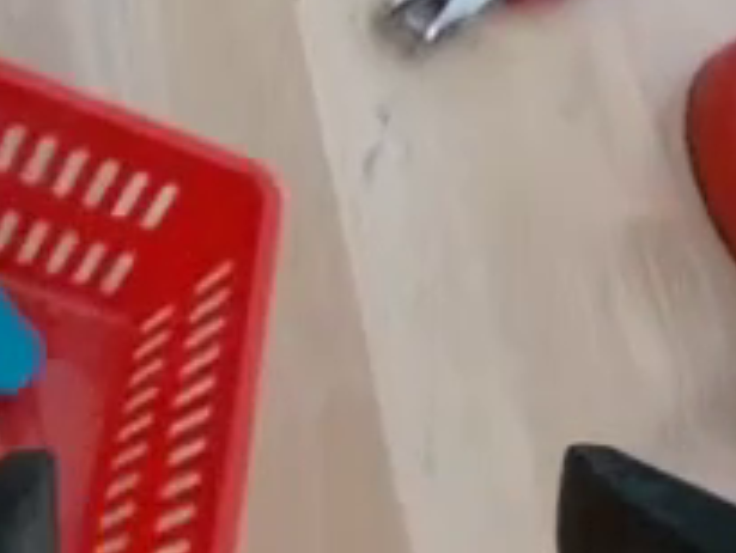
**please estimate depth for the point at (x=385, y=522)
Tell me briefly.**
The depth at the point at (x=385, y=522) is 29.3 cm.

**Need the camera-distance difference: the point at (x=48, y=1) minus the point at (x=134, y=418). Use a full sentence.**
The distance from the camera to the point at (x=48, y=1) exceeds that to the point at (x=134, y=418) by 5.9 cm.

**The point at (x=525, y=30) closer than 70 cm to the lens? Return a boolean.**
true

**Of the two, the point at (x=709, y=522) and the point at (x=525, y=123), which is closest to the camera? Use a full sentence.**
Out of the point at (x=709, y=522) and the point at (x=525, y=123), closest to the camera is the point at (x=709, y=522).

